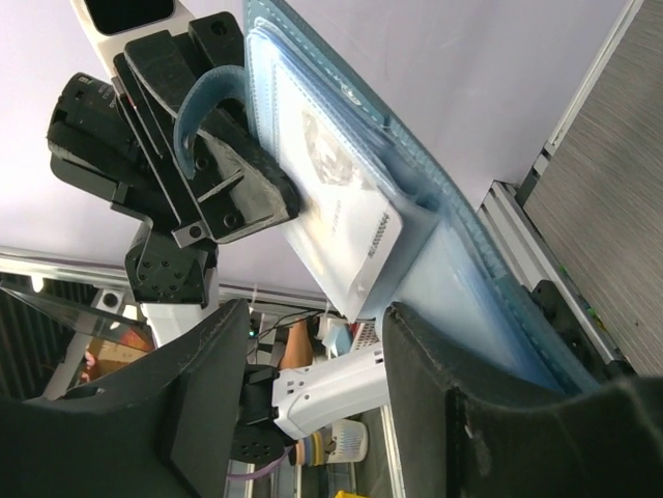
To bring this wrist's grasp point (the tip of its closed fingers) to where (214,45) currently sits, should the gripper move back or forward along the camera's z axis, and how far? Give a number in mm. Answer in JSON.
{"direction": "forward", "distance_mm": 56}

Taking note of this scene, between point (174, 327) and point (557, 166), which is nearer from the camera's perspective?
point (174, 327)

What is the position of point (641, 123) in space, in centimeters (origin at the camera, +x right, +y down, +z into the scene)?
(30.0, -12.1, 43.7)

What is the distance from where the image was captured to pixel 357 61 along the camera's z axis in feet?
1.89

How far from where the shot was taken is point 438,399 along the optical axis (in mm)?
78

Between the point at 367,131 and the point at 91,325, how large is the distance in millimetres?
735

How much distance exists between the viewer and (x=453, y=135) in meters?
0.64

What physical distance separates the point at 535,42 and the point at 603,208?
24.3cm

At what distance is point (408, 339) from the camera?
0.350 ft

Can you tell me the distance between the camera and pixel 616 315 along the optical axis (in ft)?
1.40

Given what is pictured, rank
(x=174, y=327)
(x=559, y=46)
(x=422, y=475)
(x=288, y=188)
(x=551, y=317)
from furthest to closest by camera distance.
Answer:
1. (x=559, y=46)
2. (x=551, y=317)
3. (x=174, y=327)
4. (x=288, y=188)
5. (x=422, y=475)

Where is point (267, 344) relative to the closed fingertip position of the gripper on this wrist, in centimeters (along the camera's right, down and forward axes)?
(-11.3, 15.9, 68.2)

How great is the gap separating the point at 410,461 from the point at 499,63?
59.7 centimetres

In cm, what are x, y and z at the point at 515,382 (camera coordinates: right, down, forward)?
(3.3, 2.4, 8.0)

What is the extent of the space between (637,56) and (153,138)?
0.48 metres

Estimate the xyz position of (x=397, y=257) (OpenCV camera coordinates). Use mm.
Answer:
(17, 2, 120)

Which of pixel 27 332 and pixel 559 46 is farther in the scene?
pixel 27 332

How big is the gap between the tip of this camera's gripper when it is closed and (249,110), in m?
0.07

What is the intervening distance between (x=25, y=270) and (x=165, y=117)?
67.7 cm

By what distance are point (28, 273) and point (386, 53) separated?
65.9cm

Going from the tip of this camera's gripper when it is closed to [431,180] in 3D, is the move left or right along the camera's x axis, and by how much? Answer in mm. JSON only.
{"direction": "right", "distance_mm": 28}

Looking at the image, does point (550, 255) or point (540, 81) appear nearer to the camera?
point (550, 255)

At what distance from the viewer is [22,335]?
346.3 centimetres

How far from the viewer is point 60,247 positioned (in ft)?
2.38

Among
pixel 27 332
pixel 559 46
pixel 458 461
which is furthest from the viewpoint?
pixel 27 332

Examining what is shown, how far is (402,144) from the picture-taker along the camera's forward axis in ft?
0.33

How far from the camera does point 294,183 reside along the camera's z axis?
150mm
